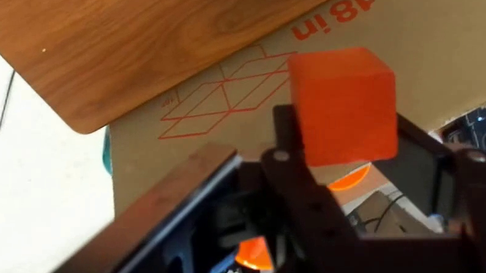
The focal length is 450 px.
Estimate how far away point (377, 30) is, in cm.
40.1
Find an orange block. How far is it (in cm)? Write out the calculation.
Pixel: (343, 95)
Opposite edges: (296, 111), (395, 100)
Size in the image = √((395 - 296)² + (111 - 100)²) = 100 px
Actual size ≈ 3.2 cm
Depth = focal length × actual size / size in the image = 450 × 3.2 / 100 = 14.4 cm
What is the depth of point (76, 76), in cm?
43.3
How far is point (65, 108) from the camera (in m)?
0.45
